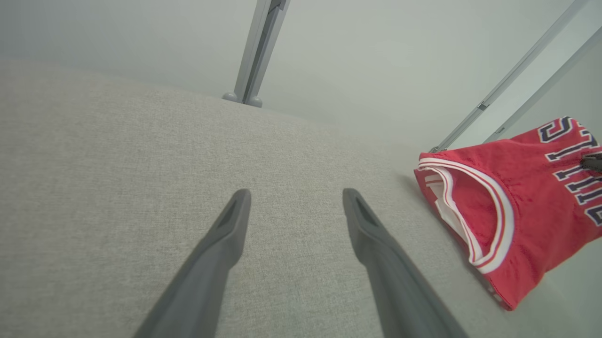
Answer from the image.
distance from camera to the jersey at (512, 207) (cm)? Digits only.
28.0
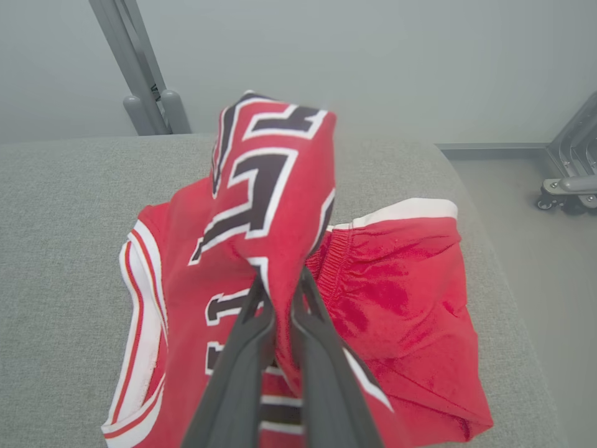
distance from camera to the jersey at (267, 205) (cm)? Digits only.
8.6
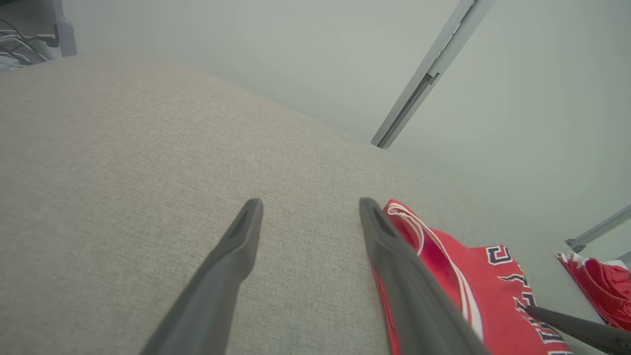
distance from camera to the garment at (473, 291) (cm)? Digits only.
23.8
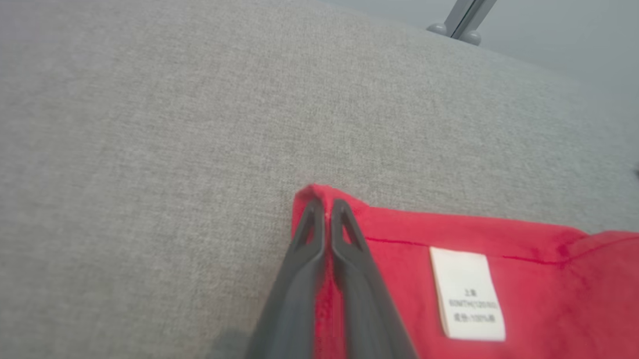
distance from camera to the red cloth at (541, 302) (cm)? Digits only.
10.5
